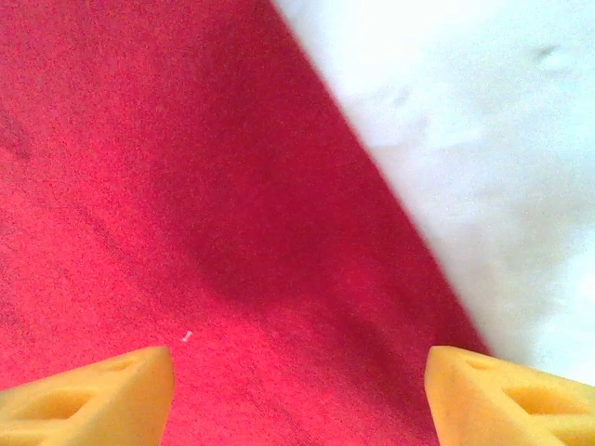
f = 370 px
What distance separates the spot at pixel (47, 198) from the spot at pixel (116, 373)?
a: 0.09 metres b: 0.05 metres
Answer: a: 0.09 metres
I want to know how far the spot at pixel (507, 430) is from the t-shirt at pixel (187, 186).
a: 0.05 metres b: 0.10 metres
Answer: b: 0.10 metres
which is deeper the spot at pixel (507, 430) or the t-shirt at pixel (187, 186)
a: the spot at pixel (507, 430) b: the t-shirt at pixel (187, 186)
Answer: b: the t-shirt at pixel (187, 186)
